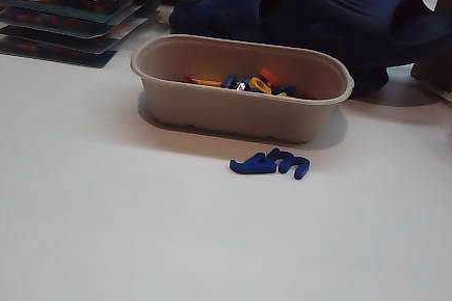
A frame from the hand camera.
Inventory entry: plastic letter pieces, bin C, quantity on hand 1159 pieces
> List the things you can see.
Beige tub, small colorful pieces, blue letter-like pieces, stack of flat items, large dark blue object, white table
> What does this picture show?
It shows a beige tub of small colorful pieces on a white table, with a few blue letter-shaped pieces in front of it.
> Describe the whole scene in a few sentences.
A beige oblong tub holding small colorful pieces sits on a white surface, with dark blue letter-like pieces lying in front of it. Behind it on the right is a large dark blue object, and at the top left is a stack of flat, dark-edged sheets or trays. The lower part of the surface is empty.
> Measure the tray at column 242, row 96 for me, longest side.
In the real world, the longest dimension of the tray at column 242, row 96 is about 6.4 inches.
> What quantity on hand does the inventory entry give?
1159 pieces
